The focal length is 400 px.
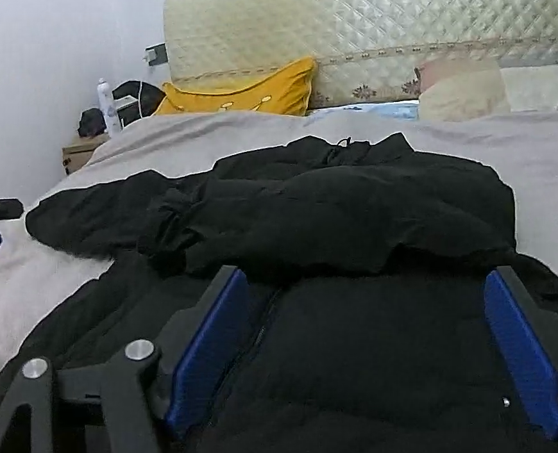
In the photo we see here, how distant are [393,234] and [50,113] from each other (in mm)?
1630

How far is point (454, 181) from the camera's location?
407 mm

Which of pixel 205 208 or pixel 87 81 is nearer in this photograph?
pixel 205 208

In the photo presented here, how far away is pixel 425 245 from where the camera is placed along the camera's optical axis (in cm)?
35.1

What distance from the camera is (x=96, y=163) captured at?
1.154 m

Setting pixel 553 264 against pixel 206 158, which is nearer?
pixel 553 264

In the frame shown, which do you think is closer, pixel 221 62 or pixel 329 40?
pixel 329 40

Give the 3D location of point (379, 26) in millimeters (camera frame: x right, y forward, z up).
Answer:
(299, 1100, 627)

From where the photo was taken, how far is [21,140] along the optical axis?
1350 mm

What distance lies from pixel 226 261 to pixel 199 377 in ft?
1.096

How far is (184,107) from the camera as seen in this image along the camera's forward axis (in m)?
1.315

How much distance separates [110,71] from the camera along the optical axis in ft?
5.655

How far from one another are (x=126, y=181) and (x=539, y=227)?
66.3 cm

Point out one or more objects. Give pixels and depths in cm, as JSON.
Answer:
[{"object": "cream quilted headboard", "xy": [402, 2], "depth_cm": 103.6}, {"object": "yellow pillow", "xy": [248, 95], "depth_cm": 121.0}, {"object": "large black padded jacket", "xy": [344, 220], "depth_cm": 38.2}, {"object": "nightstand", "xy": [81, 150], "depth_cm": 147.8}]

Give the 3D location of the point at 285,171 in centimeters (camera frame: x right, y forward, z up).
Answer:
(1.0, 62.0, 8.6)

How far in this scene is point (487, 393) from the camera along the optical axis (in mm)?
229

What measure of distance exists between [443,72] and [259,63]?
64.6cm

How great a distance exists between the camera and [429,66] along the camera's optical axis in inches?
41.09
